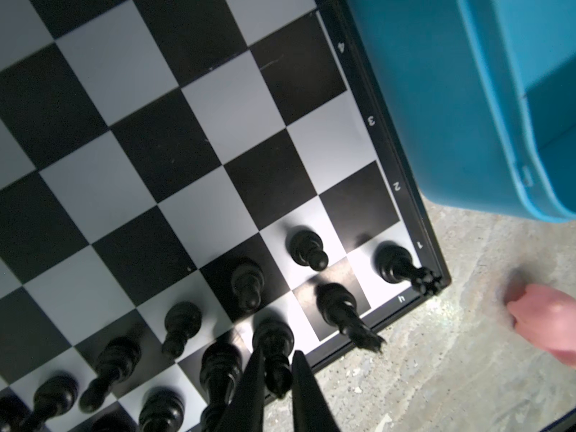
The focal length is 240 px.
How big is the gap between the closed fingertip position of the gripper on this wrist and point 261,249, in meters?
0.043

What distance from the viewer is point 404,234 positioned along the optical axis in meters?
0.125

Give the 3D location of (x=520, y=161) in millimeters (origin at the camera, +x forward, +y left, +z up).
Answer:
(86, -78, 17)

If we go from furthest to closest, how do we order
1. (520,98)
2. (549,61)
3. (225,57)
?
1. (549,61)
2. (225,57)
3. (520,98)

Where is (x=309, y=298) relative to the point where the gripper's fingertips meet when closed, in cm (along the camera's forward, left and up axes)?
(2.7, -1.6, 1.5)

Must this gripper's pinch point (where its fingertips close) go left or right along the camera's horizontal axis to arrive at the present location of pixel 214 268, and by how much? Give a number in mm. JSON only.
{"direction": "left", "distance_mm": 28}

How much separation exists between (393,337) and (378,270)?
0.057 meters

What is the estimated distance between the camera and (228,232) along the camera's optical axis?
107 mm

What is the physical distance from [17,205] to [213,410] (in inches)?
4.22

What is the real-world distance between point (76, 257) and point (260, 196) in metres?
0.081

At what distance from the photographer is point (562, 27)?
14.1 centimetres

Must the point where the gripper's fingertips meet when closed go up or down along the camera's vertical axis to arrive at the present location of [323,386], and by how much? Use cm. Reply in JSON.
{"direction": "down", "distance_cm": 4.5}

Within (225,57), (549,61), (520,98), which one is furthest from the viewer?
(549,61)

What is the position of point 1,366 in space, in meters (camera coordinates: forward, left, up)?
(0.097, 0.124, -0.061)

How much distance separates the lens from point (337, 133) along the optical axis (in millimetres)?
111

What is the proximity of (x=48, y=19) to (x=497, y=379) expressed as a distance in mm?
304

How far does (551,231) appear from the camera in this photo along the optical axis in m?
0.164

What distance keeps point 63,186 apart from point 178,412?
0.343 ft

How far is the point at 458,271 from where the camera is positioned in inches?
6.08

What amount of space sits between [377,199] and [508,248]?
0.351ft

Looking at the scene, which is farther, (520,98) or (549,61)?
(549,61)

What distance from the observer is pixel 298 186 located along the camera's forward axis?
11.1 cm

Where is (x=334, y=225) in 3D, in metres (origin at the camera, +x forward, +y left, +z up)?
(0.117, -0.022, -0.004)

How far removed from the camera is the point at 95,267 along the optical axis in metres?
0.099

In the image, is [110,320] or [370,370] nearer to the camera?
[110,320]

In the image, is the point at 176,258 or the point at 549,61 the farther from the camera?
the point at 549,61

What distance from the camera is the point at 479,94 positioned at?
85 mm
